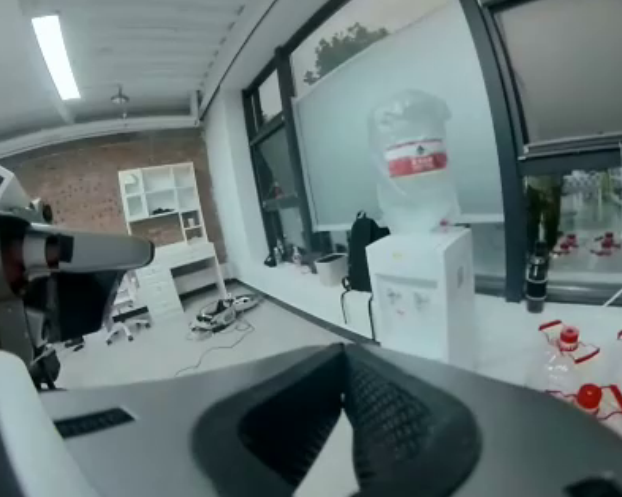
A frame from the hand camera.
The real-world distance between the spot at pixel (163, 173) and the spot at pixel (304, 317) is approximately 2.7 m.
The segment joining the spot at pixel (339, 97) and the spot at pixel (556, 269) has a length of 1.8 m.
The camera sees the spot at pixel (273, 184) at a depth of 2.7 m.
